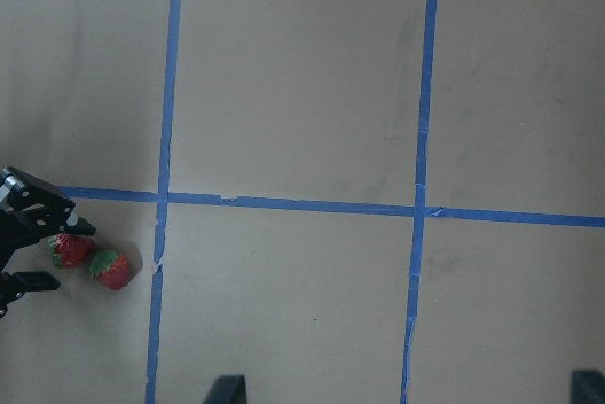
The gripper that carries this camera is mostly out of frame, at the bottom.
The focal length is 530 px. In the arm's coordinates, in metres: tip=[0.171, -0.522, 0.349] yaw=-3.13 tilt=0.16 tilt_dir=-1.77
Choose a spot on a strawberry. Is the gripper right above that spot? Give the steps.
Strawberry: pixel (69, 249)
Going straight down, the gripper lands at: (370, 272)
Offset right in the picture ≈ -0.273 m
Offset up in the picture ≈ 0.029 m
Picture right, in the arm's axes = (cos(yaw), sin(yaw)) = (cos(-3.13), sin(-3.13)) = (-1.000, -0.012)
Picture up, in the arm's axes = (-sin(yaw), cos(yaw)) = (0.012, -1.000)
Move = offset right × picture right + offset up × picture up = -0.273 × (-1.000, -0.012) + 0.029 × (0.012, -1.000) = (0.273, -0.026) m
Goal = tip + move = (0.171, -0.522) + (0.273, -0.026) = (0.444, -0.548) m
Length of the move = √(0.273² + (-0.026)²) = 0.274 m
Lined up (within 0.02 m)? 0.274 ≥ 0.02, so no
